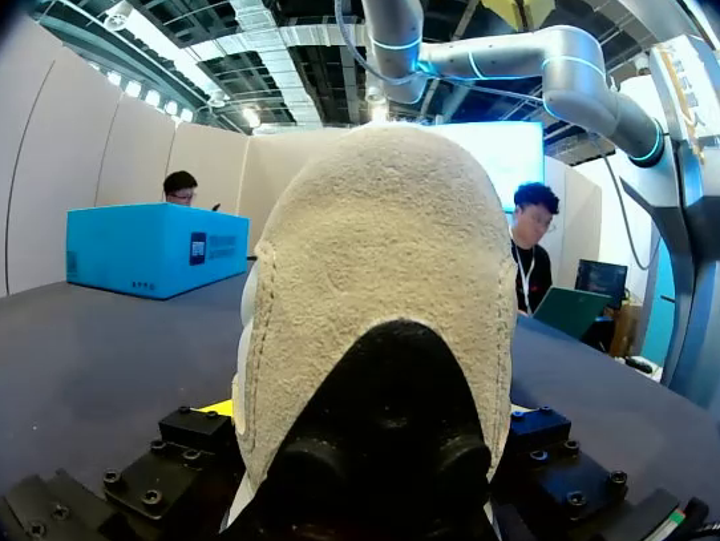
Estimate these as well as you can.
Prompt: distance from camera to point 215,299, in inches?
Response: That's 15.2in.

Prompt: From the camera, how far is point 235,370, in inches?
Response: Roughly 7.6in from the viewpoint.

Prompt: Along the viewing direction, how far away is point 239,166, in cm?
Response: Close to 244.2cm.

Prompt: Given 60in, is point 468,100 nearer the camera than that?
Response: No

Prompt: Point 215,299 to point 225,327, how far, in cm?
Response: Estimated: 12.8cm.

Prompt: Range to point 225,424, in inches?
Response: Around 2.6in.

